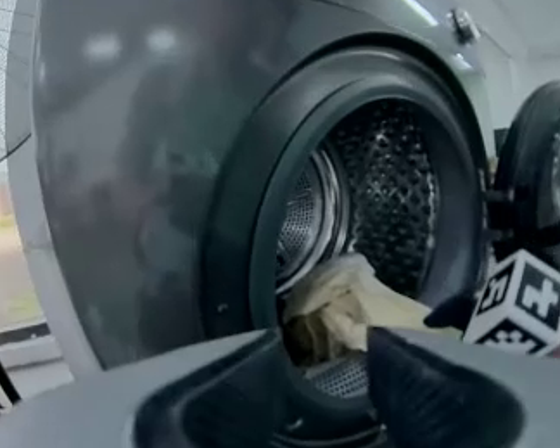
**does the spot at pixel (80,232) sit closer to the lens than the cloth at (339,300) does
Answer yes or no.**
Yes.

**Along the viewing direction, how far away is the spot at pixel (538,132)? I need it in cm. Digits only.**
28.8

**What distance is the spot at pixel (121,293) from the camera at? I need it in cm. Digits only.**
13.4

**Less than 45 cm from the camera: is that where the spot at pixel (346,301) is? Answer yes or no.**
Yes.

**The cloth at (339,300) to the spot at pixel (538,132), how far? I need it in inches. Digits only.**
16.7

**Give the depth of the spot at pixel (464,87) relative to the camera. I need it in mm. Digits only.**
272

